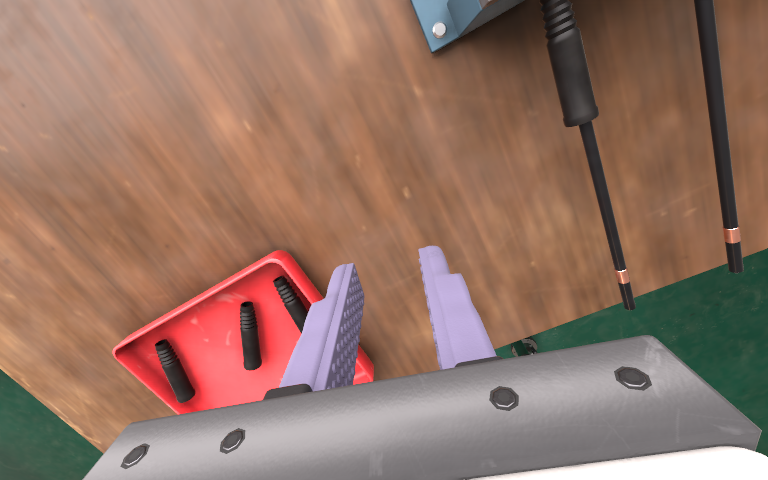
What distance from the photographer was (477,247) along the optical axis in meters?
0.257

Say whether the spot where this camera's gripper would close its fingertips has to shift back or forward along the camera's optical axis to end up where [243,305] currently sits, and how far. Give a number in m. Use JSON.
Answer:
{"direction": "forward", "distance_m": 0.120}

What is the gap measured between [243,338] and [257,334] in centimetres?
1.2

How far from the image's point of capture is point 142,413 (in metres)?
0.336

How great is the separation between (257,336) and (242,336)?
12 mm

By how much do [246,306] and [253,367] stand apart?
5.9 cm

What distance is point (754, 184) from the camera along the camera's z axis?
23.4 cm

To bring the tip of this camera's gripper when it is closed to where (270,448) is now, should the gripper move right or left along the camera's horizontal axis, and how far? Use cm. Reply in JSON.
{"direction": "left", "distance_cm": 2.3}

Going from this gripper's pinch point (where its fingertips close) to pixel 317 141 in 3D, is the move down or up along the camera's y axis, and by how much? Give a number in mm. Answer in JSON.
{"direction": "up", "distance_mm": 88}

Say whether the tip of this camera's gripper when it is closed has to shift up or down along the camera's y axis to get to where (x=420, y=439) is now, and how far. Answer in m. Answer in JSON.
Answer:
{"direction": "down", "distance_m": 0.016}

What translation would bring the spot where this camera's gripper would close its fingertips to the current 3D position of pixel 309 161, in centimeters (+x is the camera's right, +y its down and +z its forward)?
(-5.9, -7.5, 8.2)

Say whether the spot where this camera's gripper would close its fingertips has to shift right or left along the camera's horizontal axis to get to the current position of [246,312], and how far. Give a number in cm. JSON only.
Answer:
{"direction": "left", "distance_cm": 12.0}

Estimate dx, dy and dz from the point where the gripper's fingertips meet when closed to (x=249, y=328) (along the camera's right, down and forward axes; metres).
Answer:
(-0.120, 0.061, 0.120)

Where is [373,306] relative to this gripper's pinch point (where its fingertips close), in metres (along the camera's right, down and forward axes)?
(-0.013, 0.043, 0.128)

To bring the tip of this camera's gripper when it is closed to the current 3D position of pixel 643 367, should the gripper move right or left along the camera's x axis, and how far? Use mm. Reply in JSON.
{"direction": "right", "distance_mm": 40}

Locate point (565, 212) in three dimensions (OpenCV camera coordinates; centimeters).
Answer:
(14.2, -2.2, 24.5)

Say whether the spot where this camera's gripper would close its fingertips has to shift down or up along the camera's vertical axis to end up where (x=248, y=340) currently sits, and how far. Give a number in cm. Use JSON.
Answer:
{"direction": "down", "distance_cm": 7.2}

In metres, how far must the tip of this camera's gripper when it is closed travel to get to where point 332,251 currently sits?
0.119

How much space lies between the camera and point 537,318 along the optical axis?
0.923 feet

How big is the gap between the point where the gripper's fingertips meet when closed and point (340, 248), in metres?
0.115
